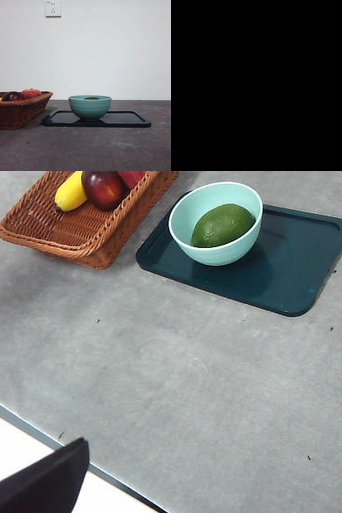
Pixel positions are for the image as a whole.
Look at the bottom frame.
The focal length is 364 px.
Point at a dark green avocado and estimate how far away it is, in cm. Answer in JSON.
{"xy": [222, 224], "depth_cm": 46.2}
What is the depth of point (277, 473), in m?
0.351
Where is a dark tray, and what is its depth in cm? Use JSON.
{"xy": [297, 258], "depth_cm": 47.3}
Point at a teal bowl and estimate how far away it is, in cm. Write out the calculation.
Position in the image: (180, 216)
Endpoints: (168, 223), (261, 223)
Size in pixels = 261 - 168 = 93 px
True size ≈ 11.8 cm
Depth = focal length * true size / size in pixels = 364 * 11.8 / 93 = 46.2 cm
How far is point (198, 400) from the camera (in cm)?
40.5
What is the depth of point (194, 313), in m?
0.466
